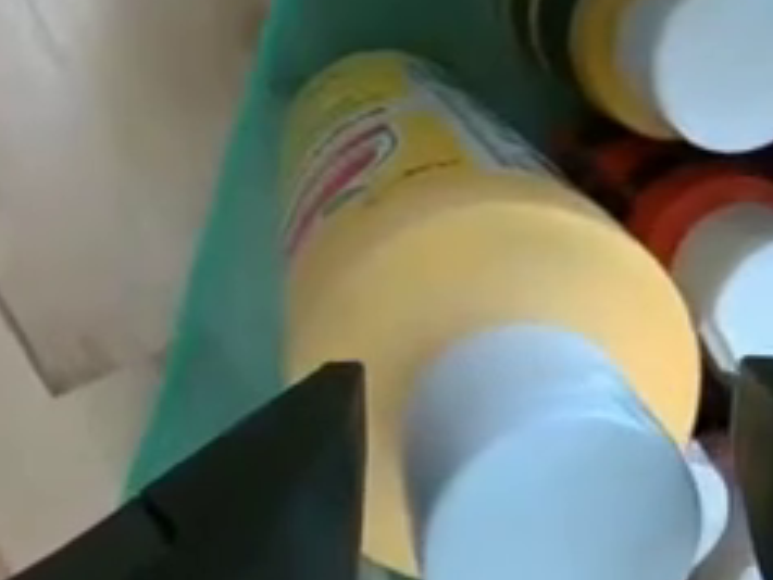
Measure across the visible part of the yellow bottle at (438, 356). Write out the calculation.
Physical span ≈ 4.9 cm
Edges: (288, 356), (696, 356)
Apparent span = 696 - 288 = 408 px
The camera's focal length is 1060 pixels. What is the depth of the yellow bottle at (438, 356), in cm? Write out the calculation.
Distance = focal length · physical span / apparent span = 1060 · 4.9 / 408 = 12.7 cm
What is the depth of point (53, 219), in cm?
24.2
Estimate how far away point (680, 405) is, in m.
0.127
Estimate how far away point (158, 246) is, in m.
0.248
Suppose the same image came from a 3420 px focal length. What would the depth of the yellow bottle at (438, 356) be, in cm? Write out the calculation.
Distance = focal length · physical span / apparent span = 3420 · 4.9 / 408 = 41.1 cm
